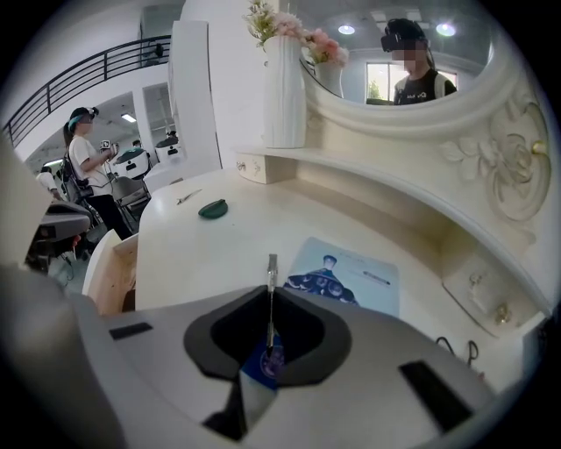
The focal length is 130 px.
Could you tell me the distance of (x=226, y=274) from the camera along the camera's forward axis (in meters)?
0.129

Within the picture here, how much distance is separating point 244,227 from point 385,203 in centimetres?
25.4

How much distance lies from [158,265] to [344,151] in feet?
1.201

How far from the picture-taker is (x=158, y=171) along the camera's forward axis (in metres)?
0.763

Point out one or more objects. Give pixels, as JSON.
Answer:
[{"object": "white vase", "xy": [282, 83]}]

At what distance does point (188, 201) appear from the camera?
0.900 feet

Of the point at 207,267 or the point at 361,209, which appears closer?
the point at 207,267

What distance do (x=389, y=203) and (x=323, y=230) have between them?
0.486 feet

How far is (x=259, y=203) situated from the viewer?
24.6cm

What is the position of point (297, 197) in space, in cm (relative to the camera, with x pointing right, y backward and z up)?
(4.3, -26.1, 5.4)

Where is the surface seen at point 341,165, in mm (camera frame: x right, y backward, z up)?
(87, -157, 79)

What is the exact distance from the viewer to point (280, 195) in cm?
27.4

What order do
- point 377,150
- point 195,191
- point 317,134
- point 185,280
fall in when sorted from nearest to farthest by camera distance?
point 185,280
point 377,150
point 317,134
point 195,191

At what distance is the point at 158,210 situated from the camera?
251 mm

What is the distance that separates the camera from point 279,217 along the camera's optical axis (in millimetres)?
208

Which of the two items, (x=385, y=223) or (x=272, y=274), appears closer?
(x=272, y=274)

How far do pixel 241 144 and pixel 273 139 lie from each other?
430 millimetres

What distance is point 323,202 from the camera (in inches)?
9.63
